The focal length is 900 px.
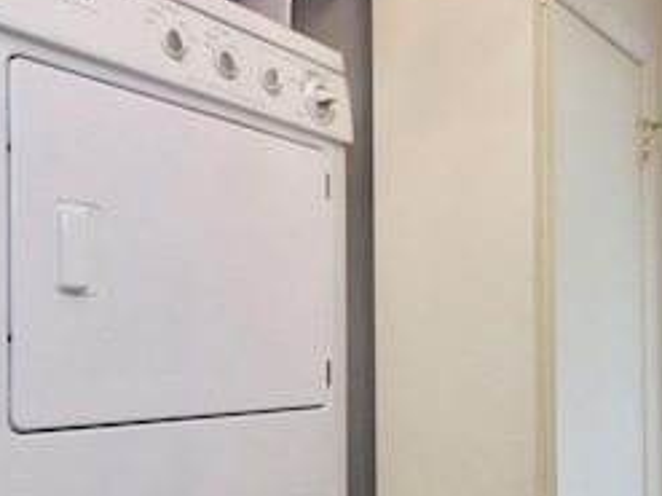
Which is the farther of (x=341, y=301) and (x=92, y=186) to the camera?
(x=341, y=301)

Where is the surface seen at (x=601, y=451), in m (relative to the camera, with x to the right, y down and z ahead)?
(0.70, 0.53, 2.24)

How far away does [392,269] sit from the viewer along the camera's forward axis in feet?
5.23

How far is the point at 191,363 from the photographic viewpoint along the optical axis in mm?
1294

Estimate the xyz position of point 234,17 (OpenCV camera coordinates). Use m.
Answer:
(-0.13, -0.33, 1.42)

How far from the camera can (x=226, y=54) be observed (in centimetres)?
139

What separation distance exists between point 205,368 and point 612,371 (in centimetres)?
137

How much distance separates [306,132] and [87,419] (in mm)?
611

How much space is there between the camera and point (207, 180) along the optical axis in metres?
1.34

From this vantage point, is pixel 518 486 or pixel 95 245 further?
pixel 518 486

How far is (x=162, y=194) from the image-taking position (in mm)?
1277

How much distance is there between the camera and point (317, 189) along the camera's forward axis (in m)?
1.55

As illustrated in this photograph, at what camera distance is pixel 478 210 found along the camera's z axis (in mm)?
1492

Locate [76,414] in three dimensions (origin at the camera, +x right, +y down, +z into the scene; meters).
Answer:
(-0.30, 0.20, 1.14)

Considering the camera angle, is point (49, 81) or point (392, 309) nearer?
point (49, 81)

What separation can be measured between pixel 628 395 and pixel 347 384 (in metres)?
1.13

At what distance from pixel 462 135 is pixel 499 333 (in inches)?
13.3

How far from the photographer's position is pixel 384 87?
5.36 feet

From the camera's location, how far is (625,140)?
246 centimetres

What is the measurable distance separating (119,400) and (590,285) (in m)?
1.40

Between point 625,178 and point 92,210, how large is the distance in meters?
1.69
